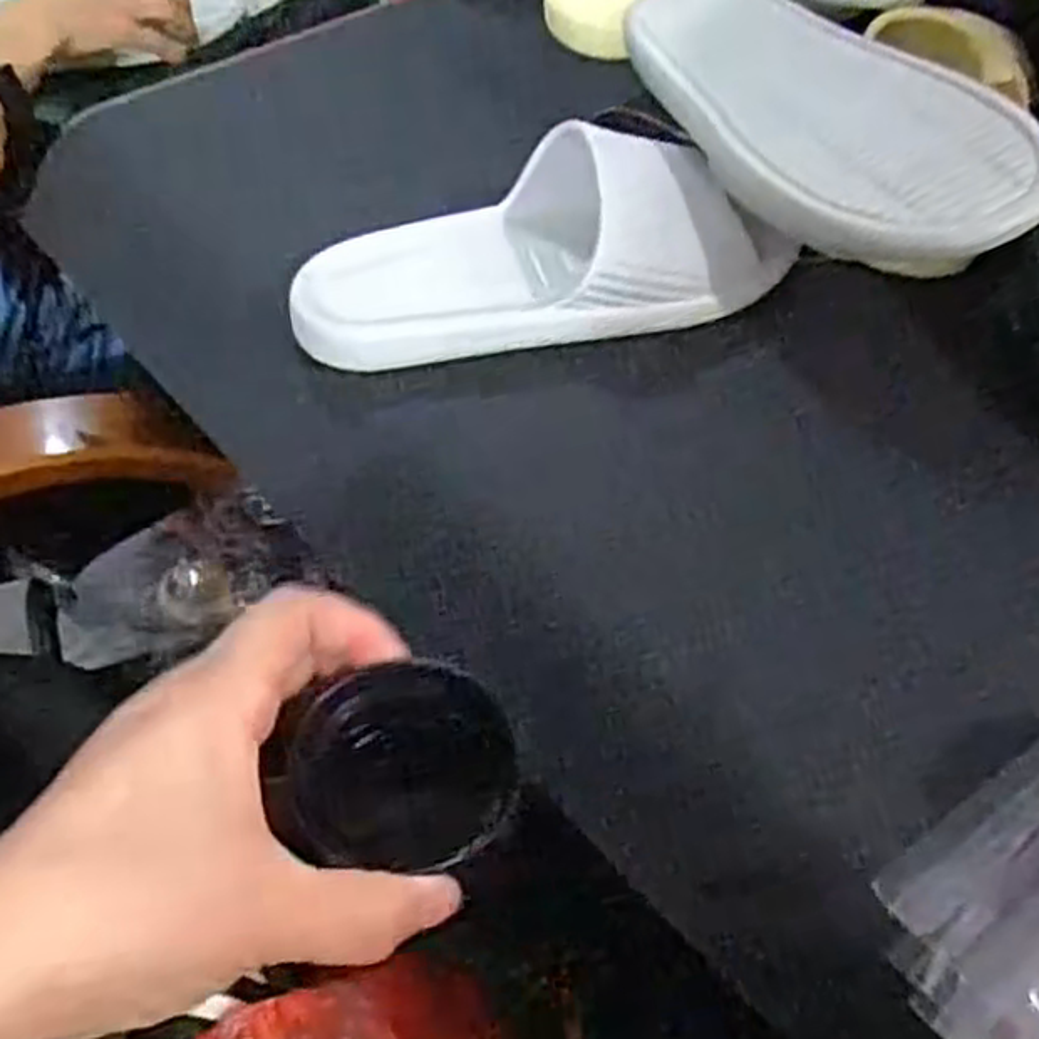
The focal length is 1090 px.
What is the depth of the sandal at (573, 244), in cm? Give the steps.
Opposite edges: (290, 321), (798, 247)
Actual size ≈ 24.5 cm
Size in the image = sqrt((798 - 290)^2 + (321 - 247)^2) = 513 px
Distance from the camera = focal length * actual size / size in the image = 1090 * 24.5 / 513 = 52.1 cm
